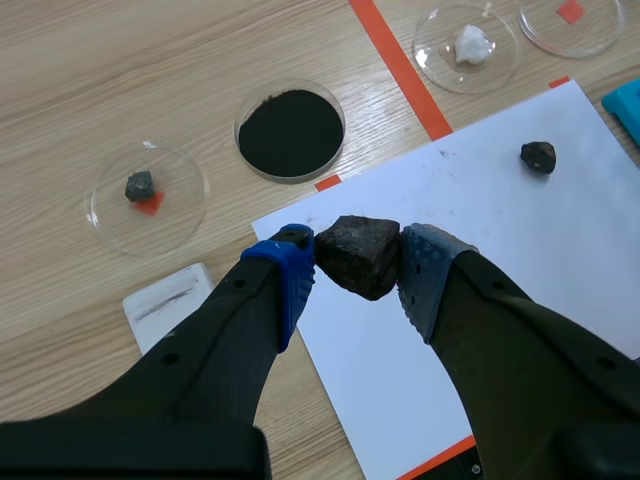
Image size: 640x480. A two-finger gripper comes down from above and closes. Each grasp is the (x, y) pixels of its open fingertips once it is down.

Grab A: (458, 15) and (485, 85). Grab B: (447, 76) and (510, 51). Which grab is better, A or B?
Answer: A

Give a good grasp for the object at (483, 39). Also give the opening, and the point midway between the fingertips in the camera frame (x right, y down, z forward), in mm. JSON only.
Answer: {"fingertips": [[462, 13], [479, 87]], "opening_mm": 76, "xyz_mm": [127, -171, 337]}

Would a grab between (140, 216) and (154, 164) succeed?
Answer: Yes

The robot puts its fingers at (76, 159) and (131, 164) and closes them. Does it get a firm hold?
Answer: No

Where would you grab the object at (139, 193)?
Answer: [[122, 185], [170, 194]]

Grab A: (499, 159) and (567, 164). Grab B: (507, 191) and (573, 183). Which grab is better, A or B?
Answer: A

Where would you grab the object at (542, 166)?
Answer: [[510, 139], [558, 183]]

